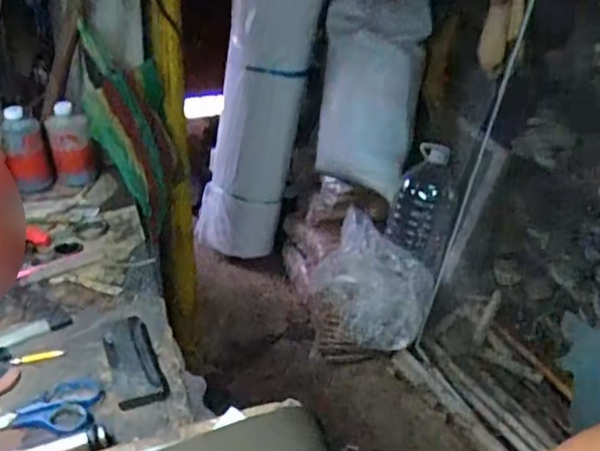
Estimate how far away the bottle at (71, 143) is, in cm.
115.8
